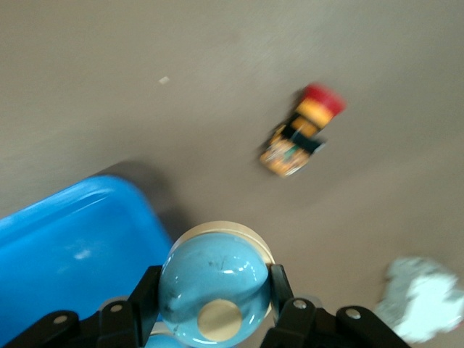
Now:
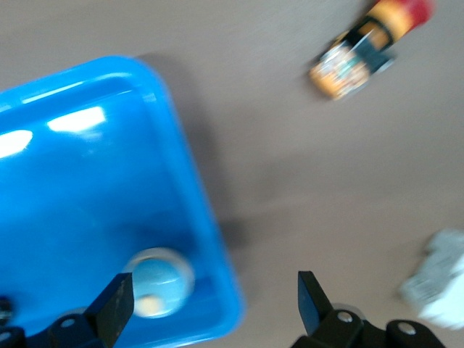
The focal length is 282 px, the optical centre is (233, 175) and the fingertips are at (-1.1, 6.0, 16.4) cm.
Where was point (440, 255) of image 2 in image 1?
[398, 280]
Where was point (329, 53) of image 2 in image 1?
[273, 144]
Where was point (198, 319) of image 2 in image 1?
out of view
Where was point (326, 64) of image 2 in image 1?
[273, 153]
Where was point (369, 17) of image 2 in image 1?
[298, 114]
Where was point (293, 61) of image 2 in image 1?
[245, 149]
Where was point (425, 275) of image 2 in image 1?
[391, 300]
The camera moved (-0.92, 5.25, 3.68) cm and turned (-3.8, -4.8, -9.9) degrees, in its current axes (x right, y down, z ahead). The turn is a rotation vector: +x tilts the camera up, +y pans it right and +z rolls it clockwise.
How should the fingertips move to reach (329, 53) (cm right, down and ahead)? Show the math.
Same point in image 1: (273, 144)
Lens distortion: small
Corrected for the turn = (273, 144) rotated by (3.8, 4.8, 9.9) degrees = (304, 134)
Parallax in y = 134 - 53 = 81 px
Pixels from centre = 134 - 175 = -41 px
Depth = (focal length * move down - pixels from centre * move ahead) / parallax = (282 * 5.25 - (-41) * 3.68) / 81 = (1480.5 - (-150.88)) / 81 = 1631.38 / 81 = 20.1 cm
Right of the camera = (x - centre x) * depth / focal length = (329 - 233) * 20.1 / 282 = 6.8 cm
Down from the camera = (y - centre y) * depth / focal length = (53 - 175) * 20.1 / 282 = -8.7 cm
From the fingertips = (right, down, depth) - fingertips = (6.8, -8.7, 20.1) - (-1.1, 6.0, 16.4) = (7.9, -14.7, 3.7) cm
Is that point where the fingertips would close? no
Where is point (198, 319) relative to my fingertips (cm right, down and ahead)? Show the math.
Same point in image 1: out of view, so can't triangulate
Depth: about 27.6 cm
Right of the camera: about -3.5 cm
Down from the camera: about 14.3 cm
From the fingertips = (right, down, depth) - fingertips = (-3.5, 14.3, 27.6) - (-1.1, 6.0, 16.4) = (-2.4, 8.3, 11.2) cm
Is that point where the fingertips would close? no
